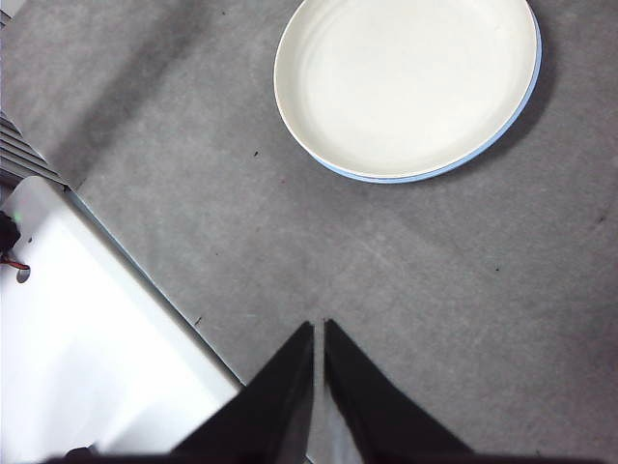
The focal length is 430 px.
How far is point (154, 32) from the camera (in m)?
0.499
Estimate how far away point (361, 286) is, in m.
0.333
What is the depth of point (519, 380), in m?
0.279
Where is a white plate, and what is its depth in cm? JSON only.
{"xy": [396, 89], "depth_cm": 36.1}
